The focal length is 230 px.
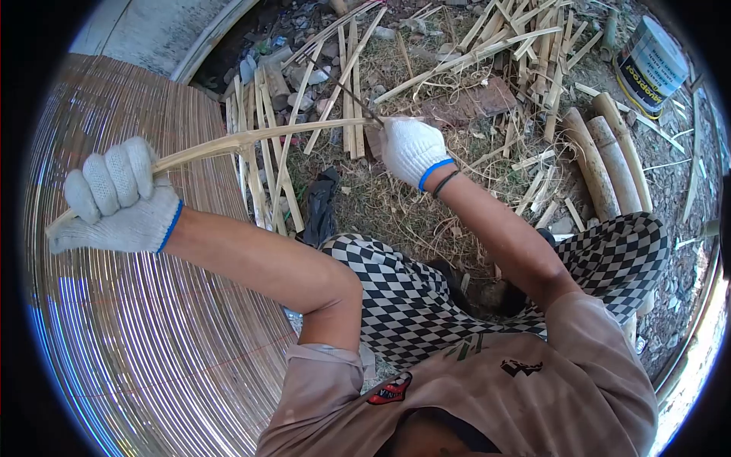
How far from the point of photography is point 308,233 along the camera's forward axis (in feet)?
2.088

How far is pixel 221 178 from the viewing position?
2.246ft

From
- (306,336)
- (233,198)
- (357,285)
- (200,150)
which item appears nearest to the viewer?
(200,150)

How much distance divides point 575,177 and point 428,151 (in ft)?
1.988

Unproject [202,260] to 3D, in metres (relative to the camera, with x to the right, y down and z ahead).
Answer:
(-0.178, 0.034, 0.181)

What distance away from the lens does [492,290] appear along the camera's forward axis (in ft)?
2.038

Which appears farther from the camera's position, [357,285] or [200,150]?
[357,285]

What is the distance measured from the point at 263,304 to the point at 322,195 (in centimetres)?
37.7

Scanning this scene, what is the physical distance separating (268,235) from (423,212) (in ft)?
1.695

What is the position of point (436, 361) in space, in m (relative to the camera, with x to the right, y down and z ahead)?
(0.079, 0.193, 0.288)

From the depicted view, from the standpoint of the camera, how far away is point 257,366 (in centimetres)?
47.2

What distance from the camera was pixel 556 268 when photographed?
0.821 ft

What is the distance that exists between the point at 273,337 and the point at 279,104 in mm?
944

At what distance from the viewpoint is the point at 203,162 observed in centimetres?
62.6

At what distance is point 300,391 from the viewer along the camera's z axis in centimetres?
20.2

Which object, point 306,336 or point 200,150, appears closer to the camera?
point 200,150

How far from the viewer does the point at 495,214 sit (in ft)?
0.933

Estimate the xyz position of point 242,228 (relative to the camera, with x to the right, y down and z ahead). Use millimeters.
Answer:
(-143, 2, 212)

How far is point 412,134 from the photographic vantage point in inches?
12.45

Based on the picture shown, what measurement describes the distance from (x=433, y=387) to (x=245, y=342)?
515 millimetres

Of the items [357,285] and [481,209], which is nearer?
[481,209]

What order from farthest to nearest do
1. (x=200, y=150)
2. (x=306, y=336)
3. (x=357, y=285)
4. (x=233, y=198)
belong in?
(x=233, y=198)
(x=357, y=285)
(x=306, y=336)
(x=200, y=150)

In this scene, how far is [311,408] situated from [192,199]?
65.9 cm
